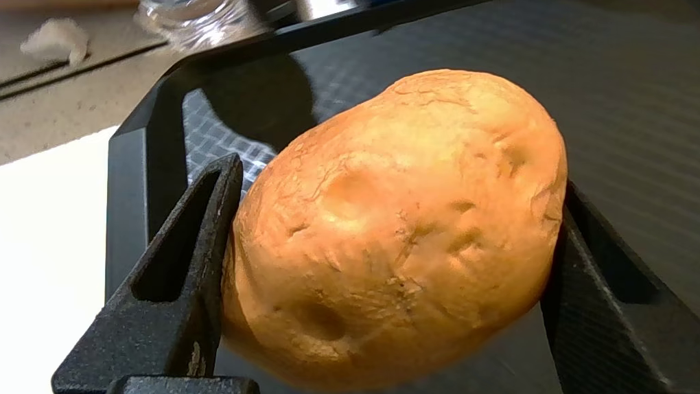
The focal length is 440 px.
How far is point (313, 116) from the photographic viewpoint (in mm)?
291

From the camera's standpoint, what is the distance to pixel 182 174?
0.280 m

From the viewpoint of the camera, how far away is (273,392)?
0.222 m

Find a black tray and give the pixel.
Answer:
[655,71]

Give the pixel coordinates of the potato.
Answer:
(397, 229)

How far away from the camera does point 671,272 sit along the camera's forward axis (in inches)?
9.00
